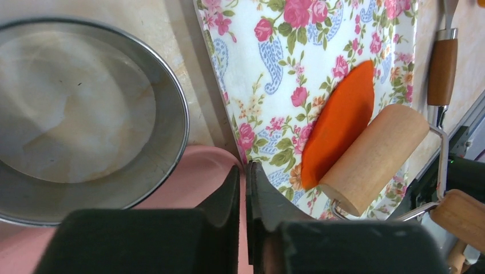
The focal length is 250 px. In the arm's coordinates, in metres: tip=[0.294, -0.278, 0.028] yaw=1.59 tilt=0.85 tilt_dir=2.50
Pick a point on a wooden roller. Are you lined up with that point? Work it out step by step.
Wooden roller: pixel (356, 179)
Where the gripper would land if it went straight down: (233, 162)
Offset right in the image ≈ 0.086 m
Offset up in the image ≈ -0.020 m
Image right, in the arm's axes = (cos(yaw), sin(yaw)) = (cos(1.59), sin(1.59)) = (-0.019, 1.000)
Image up, in the arm's axes = (-sin(yaw), cos(yaw)) = (-1.000, -0.019)
Move = offset right * image right + offset up * image up = 0.086 * (-0.019, 1.000) + (-0.020) * (-1.000, -0.019) = (0.018, 0.086) m
New position = tip + move = (0.294, -0.278) + (0.018, 0.086) = (0.312, -0.192) m
Distance to move = sqrt(0.018^2 + 0.086^2) = 0.088 m
Lined up (within 0.02 m)? 0.088 >= 0.02, so no
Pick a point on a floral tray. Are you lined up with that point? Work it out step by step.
Floral tray: pixel (287, 45)
Where the gripper would land if it went straight down: (233, 162)
Offset right in the image ≈ 0.037 m
Offset up in the image ≈ 0.074 m
Image right, in the arm's axes = (cos(yaw), sin(yaw)) = (cos(1.59), sin(1.59)) = (-0.019, 1.000)
Image up, in the arm's axes = (-sin(yaw), cos(yaw)) = (-1.000, -0.019)
Move = offset right * image right + offset up * image up = 0.037 * (-0.019, 1.000) + 0.074 * (-1.000, -0.019) = (-0.075, 0.036) m
New position = tip + move = (0.294, -0.278) + (-0.075, 0.036) = (0.219, -0.242) m
Distance to move = sqrt((-0.075)^2 + 0.036^2) = 0.083 m
Lined up (within 0.02 m)? 0.083 >= 0.02, so no
